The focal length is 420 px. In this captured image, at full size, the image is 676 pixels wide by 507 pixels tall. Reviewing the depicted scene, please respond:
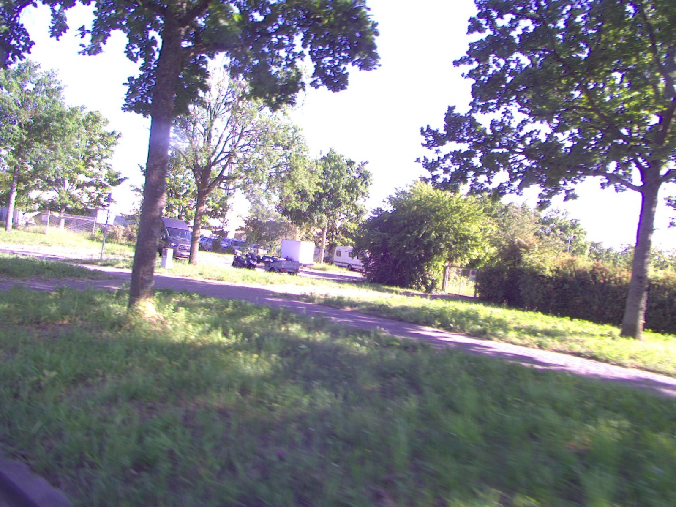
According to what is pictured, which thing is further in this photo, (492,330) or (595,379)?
(492,330)

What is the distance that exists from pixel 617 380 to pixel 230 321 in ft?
19.2

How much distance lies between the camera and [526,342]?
7.95 meters

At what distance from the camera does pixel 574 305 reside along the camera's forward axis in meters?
15.7

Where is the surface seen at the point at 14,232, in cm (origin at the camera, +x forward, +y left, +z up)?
(2996, 2235, 140)

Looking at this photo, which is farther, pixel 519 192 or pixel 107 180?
pixel 107 180

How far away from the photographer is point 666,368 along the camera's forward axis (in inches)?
266

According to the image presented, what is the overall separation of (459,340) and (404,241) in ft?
43.3

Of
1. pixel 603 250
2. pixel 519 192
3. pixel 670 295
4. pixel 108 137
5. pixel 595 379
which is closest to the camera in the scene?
pixel 595 379

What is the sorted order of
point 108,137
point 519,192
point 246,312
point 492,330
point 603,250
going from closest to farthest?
point 246,312, point 492,330, point 519,192, point 108,137, point 603,250

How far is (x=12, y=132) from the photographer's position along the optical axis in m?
25.1

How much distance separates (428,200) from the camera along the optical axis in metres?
21.5

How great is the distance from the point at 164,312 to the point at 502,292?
50.9 ft

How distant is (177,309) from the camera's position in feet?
23.1

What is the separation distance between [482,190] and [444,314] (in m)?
3.33

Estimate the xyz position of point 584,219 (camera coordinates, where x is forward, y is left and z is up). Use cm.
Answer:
(5749, -3476, 463)

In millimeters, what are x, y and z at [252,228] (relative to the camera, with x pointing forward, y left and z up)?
(45978, 9244, 2584)

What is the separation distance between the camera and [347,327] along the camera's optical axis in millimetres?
7356

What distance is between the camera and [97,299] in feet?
23.4

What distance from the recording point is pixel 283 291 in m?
13.0

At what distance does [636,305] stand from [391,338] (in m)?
6.31

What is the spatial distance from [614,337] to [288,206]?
1194cm

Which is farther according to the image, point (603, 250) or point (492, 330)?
point (603, 250)
